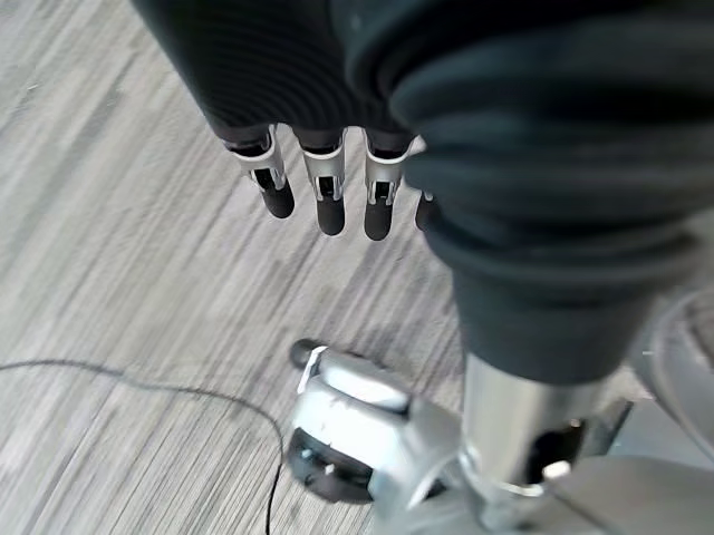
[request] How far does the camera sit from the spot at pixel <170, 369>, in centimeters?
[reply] About 57.1 cm
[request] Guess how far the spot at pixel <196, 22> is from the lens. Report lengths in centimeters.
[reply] About 6.2 cm
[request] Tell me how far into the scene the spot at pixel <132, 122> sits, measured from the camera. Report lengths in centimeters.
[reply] About 59.3 cm
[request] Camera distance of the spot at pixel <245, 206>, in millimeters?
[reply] About 597 mm
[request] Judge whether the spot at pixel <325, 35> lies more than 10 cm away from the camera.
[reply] No
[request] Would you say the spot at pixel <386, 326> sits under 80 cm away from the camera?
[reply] Yes
